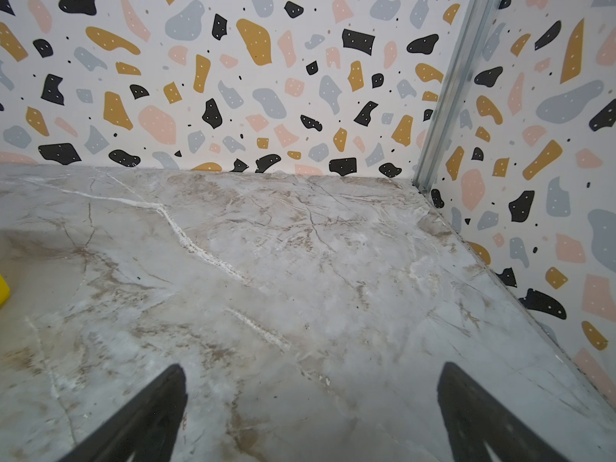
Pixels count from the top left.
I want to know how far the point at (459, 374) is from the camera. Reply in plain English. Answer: The distance between the lens and the point at (459, 374) is 8.3 centimeters.
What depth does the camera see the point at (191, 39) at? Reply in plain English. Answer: In camera coordinates, the point at (191, 39) has a depth of 38.7 centimeters.
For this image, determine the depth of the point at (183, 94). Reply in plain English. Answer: Looking through the camera, the point at (183, 94) is about 42.6 centimeters away.
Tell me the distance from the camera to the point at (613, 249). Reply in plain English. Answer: The point at (613, 249) is at a depth of 25.0 centimeters.
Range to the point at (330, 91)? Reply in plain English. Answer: From the lens, the point at (330, 91) is about 44.3 centimeters away.
